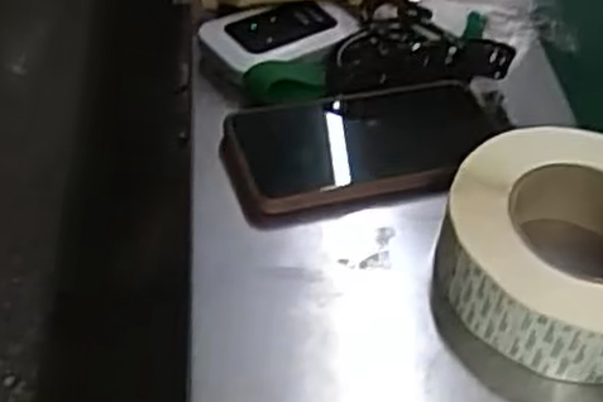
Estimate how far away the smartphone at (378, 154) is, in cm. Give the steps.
Opposite edges: (222, 161), (503, 128)
Actual size across the line of sight ≈ 16.4 cm
Size in pixels = √((503 − 222)² + (161 − 128)²) = 283 px
Focal length ≈ 880 px
Distance = focal length × actual size ÷ size in pixels = 880 × 16.4 ÷ 283 = 51.0 cm
